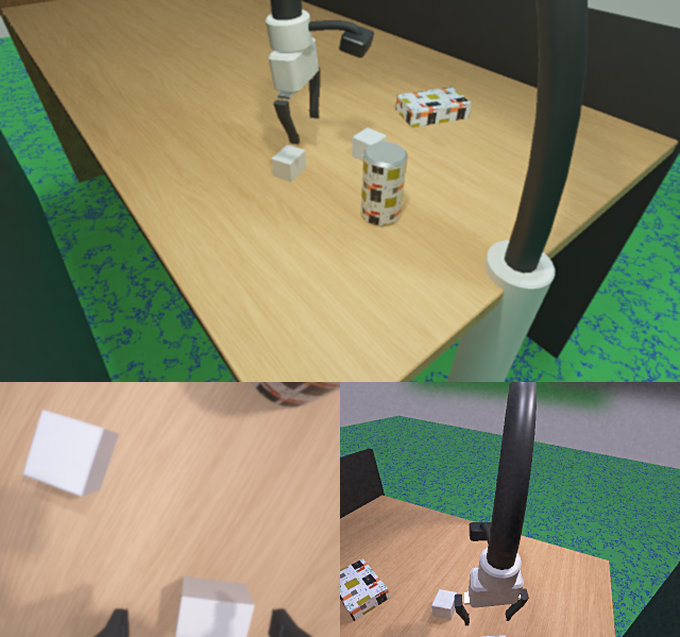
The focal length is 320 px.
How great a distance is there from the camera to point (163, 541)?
0.810 ft

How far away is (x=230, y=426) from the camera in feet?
0.75

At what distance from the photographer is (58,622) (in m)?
0.27

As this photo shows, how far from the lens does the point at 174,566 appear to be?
0.819ft

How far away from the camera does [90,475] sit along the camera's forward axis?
20.2cm

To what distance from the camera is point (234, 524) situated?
241 mm

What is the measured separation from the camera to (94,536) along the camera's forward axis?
0.25 m
